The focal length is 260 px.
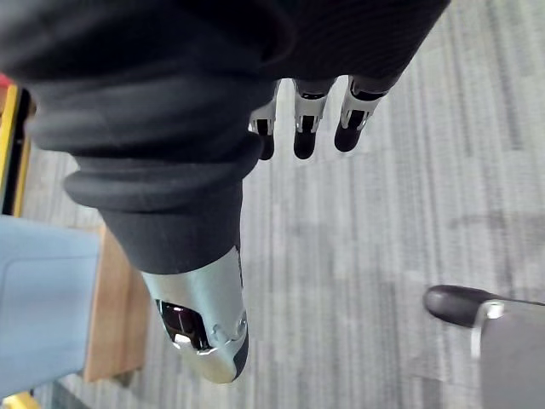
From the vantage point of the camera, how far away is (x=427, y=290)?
51.4 cm

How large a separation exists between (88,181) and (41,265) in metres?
0.949

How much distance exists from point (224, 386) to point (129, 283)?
0.524 meters

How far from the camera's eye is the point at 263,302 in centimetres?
70.8

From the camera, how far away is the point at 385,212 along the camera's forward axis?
0.581 metres

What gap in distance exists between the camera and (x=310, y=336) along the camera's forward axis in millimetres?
621

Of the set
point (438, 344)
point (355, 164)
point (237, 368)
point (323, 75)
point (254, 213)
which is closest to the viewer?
point (323, 75)

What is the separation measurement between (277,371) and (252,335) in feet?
0.357

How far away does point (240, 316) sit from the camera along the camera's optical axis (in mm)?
95

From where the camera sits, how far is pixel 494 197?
1.592ft

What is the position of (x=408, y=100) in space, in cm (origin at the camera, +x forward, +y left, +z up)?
(60.3, -33.4, 26.5)

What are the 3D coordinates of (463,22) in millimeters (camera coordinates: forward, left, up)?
(571, -447, 430)

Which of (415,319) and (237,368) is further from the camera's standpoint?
(415,319)

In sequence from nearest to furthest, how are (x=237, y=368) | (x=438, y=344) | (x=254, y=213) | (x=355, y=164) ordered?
(x=237, y=368), (x=438, y=344), (x=355, y=164), (x=254, y=213)

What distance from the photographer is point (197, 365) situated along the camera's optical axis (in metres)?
0.108

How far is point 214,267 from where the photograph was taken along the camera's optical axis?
0.067 m

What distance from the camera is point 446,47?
582 mm

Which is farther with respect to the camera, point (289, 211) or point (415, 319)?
point (289, 211)

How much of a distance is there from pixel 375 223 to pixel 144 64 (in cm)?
61.3

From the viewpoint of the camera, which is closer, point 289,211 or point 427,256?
point 427,256

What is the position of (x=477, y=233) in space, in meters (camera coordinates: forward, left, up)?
(0.488, -0.402, -0.038)

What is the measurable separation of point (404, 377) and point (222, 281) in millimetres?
603
